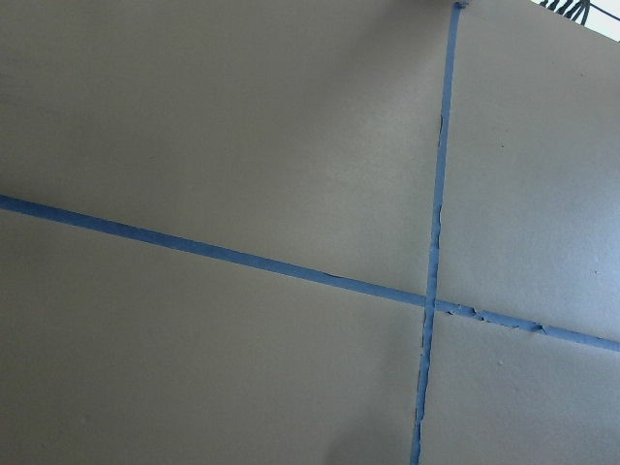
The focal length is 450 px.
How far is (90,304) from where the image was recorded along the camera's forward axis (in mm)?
325

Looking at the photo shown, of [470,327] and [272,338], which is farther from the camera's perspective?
[470,327]

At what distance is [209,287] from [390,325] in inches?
6.31

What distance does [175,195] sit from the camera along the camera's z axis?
1.186 feet

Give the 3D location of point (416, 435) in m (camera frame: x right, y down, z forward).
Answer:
(0.089, 0.170, 0.381)

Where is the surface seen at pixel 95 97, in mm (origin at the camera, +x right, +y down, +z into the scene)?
(-171, -110, 359)

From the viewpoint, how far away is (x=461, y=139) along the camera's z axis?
466 mm

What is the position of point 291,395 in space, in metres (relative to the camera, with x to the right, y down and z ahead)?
(-0.015, 0.127, 0.356)

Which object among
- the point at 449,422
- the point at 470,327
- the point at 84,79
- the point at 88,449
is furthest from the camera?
the point at 470,327

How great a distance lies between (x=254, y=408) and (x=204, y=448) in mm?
44

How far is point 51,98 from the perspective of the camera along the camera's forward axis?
348 millimetres

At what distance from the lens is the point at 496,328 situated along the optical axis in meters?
0.430

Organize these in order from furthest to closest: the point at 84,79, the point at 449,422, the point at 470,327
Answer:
the point at 470,327
the point at 449,422
the point at 84,79

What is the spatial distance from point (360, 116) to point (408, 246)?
0.434 ft

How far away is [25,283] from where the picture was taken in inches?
12.41

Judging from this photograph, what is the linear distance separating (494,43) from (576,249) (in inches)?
9.77

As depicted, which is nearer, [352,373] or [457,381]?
[352,373]

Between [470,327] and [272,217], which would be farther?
[470,327]

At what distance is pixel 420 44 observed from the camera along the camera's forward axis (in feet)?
1.568

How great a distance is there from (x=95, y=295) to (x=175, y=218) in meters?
0.082

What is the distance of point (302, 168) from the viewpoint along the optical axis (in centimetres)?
40.2

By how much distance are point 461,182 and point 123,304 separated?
332mm

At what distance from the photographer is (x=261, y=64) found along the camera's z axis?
41.2cm
